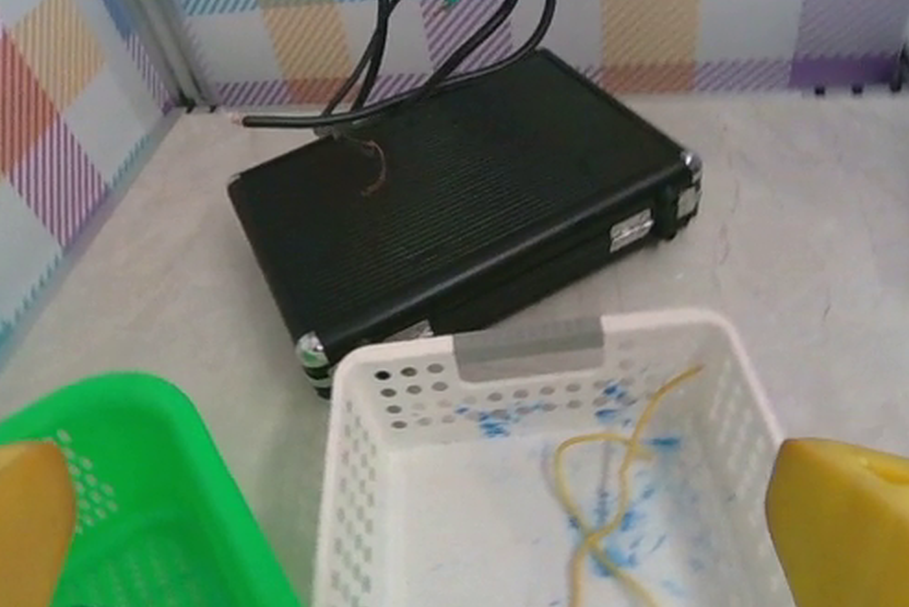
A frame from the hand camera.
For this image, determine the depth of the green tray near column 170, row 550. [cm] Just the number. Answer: 41.8
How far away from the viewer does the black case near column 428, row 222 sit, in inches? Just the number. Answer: 19.3
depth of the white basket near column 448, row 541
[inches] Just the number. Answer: 15.5
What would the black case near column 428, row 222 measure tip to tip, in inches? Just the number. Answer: 11.3
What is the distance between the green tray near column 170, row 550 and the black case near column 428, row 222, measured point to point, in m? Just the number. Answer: 0.254
